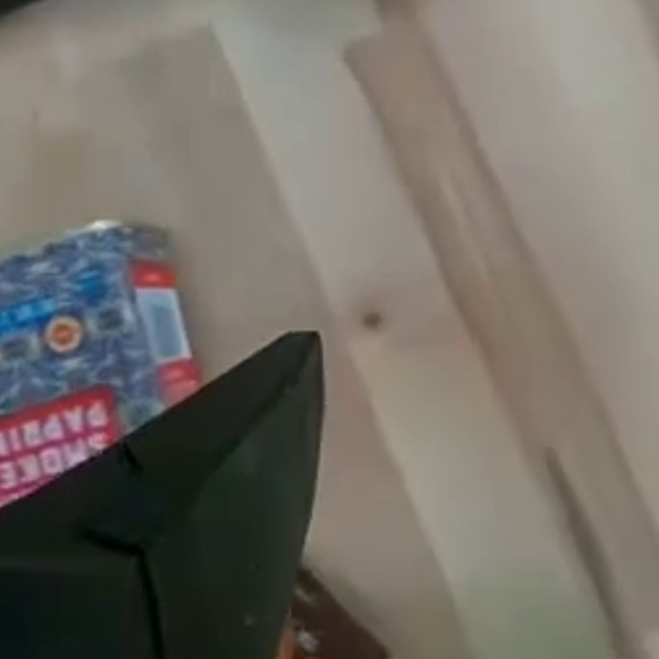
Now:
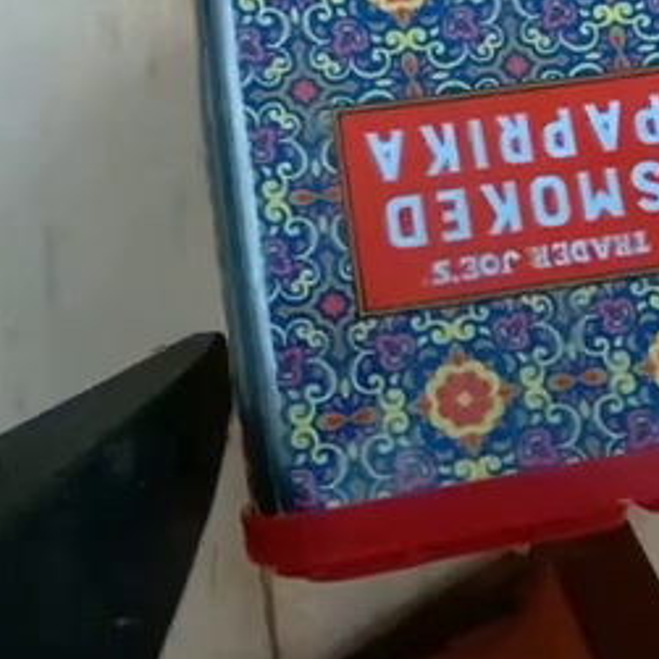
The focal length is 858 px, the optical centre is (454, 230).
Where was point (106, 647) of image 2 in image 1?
on the gripper
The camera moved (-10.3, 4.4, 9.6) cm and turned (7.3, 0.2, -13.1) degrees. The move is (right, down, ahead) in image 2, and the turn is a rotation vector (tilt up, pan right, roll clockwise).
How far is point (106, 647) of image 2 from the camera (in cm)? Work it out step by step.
In image 1: it moves with the camera, so can't triangulate
Estimated depth ≈ 7.6 cm
